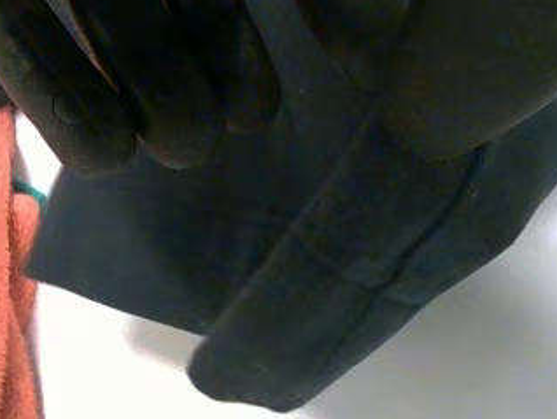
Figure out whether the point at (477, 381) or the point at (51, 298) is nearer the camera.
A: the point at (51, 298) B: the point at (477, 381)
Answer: B
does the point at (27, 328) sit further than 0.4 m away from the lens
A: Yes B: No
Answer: B
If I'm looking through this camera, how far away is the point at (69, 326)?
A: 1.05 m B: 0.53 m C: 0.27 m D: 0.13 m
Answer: C
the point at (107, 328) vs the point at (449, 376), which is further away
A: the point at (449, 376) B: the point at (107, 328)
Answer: B
